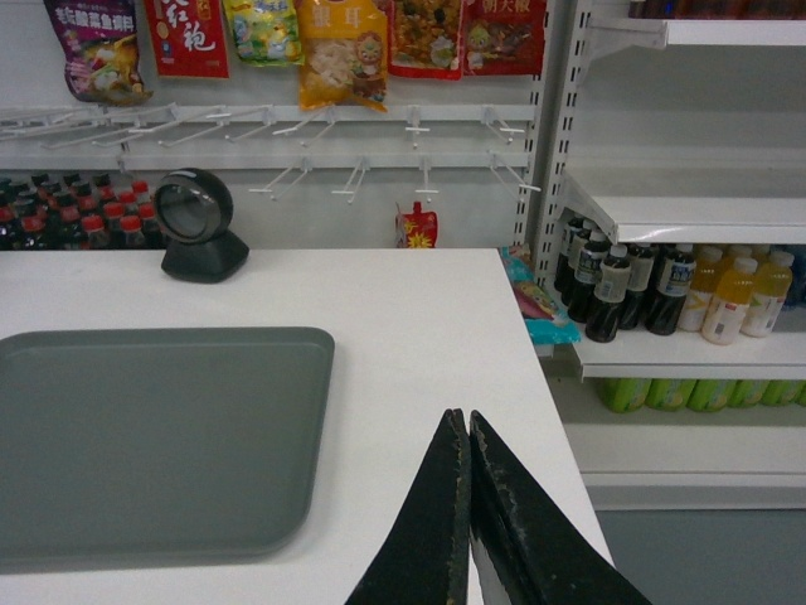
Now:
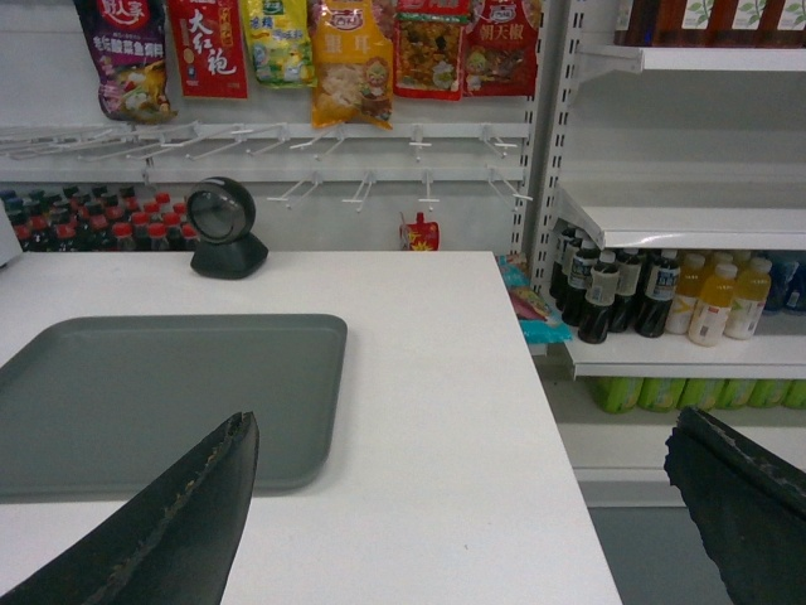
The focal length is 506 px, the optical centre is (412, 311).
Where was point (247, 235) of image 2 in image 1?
[224, 232]
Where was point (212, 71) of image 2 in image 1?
[189, 47]
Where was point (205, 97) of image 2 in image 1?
[183, 76]
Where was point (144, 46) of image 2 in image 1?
[112, 18]
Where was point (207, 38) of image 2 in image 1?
[182, 10]
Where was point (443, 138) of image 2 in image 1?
[442, 121]
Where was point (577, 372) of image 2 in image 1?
[585, 373]
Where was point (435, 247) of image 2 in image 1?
[433, 239]
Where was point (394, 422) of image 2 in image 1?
[388, 463]
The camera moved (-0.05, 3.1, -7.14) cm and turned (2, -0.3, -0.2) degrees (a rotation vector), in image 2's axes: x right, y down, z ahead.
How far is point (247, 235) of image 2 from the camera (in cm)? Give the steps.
Same point in image 1: (224, 232)
Lens distortion: small
Without the rotation = (224, 232) rotated by (-2, 0.3, 0.2) degrees = (228, 249)
Disparity in x = 228 − 247 = -19 px
Pixels from centre = 228 − 412 = -184 px
Depth = (focal length × move right − pixels from centre × move ahead) ÷ disparity = (506 × (-0.05) − (-184) × (-7.14)) ÷ (-19) = (-25.3 − 1313.76) ÷ (-19) = -1339.06 ÷ (-19) = 70.5 cm
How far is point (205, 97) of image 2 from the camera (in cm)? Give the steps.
Same point in image 1: (183, 76)
Lens distortion: small
Without the rotation = (183, 76) rotated by (-2, 0.3, 0.2) degrees = (190, 97)
Disparity in x = 190 − 205 = -15 px
Pixels from centre = 190 − 412 = -222 px
Depth = (focal length × move right − pixels from centre × move ahead) ÷ disparity = (506 × (-0.05) − (-222) × (-7.14)) ÷ (-15) = (-25.3 − 1585.08) ÷ (-15) = -1610.38 ÷ (-15) = 107.4 cm
